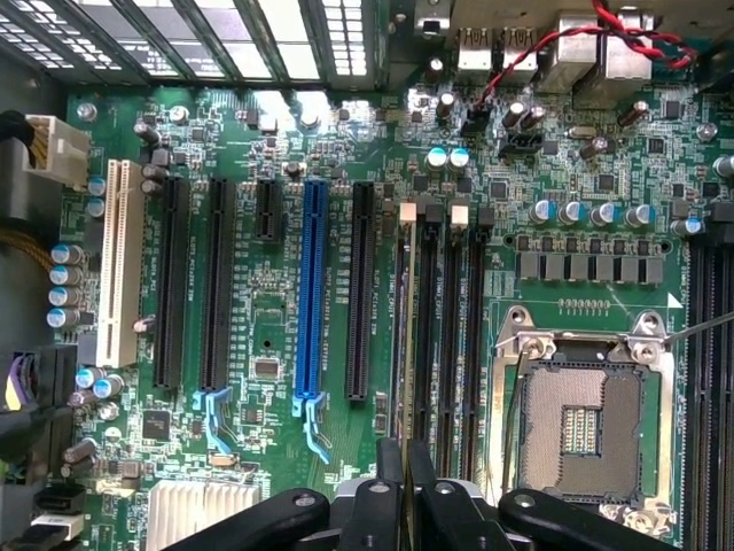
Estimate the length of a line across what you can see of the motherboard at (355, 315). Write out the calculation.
Actual span ~ 27.2 cm
Opposite edges: (49, 318), (688, 313)
Apparent span = sqrt((688 - 49)**2 + (318 - 313)**2) = 639 px
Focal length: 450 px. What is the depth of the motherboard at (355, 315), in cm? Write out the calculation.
Distance = focal length * actual span / apparent span = 450 * 27.2 / 639 = 19.2 cm
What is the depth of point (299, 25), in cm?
15.4
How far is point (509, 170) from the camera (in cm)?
19.5
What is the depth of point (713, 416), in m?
0.188
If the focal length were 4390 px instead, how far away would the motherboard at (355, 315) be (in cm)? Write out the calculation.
Distance = focal length * actual span / apparent span = 4390 * 27.2 / 639 = 186.9 cm
